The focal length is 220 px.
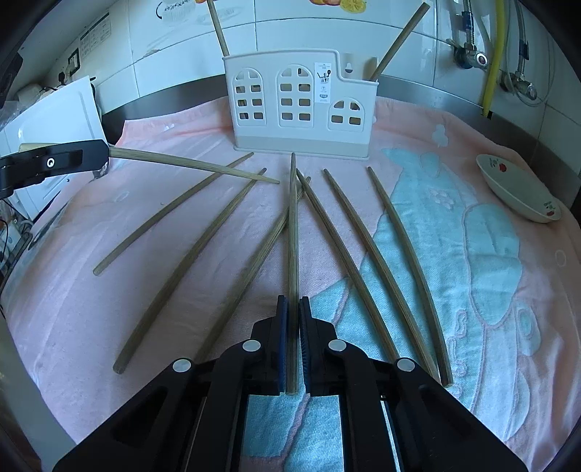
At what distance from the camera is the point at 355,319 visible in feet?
0.404

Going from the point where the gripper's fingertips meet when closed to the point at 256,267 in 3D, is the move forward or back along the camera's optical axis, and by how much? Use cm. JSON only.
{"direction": "forward", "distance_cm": 2.2}

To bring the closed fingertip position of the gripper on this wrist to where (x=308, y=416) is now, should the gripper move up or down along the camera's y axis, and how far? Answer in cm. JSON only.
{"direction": "down", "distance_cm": 4.7}

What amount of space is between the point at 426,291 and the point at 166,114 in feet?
1.844

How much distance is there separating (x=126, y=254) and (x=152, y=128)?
40.6 cm

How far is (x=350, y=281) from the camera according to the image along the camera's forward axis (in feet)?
0.466

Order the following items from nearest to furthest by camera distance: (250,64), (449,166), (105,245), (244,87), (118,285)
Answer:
1. (118,285)
2. (105,245)
3. (250,64)
4. (244,87)
5. (449,166)

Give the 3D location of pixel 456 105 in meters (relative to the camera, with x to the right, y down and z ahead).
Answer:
(0.300, -0.256, 0.255)

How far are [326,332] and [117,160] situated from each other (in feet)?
1.610

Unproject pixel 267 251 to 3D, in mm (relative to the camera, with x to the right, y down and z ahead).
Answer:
(-16, 3, 161)

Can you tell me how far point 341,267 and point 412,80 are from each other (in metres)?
0.386

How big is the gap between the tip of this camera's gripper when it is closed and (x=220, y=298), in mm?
46

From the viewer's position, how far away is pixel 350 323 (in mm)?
122

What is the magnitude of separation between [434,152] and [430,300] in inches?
12.34

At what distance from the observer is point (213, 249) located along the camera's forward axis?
16.4 centimetres

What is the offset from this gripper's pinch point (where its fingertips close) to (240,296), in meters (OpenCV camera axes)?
(-0.032, -0.006, 0.006)

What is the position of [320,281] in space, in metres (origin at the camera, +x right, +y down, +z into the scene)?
(0.020, 0.022, 0.143)

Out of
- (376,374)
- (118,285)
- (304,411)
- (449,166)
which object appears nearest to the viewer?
(376,374)

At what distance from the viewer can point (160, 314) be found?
4.96 inches

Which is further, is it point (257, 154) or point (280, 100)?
point (257, 154)

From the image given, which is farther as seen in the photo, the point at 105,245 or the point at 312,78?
the point at 312,78

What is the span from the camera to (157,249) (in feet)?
0.545

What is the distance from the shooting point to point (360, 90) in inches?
7.91

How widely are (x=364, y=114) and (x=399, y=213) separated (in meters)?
0.132

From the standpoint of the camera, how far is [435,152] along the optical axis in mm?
305

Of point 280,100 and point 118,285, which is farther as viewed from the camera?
point 280,100

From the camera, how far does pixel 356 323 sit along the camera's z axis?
121mm
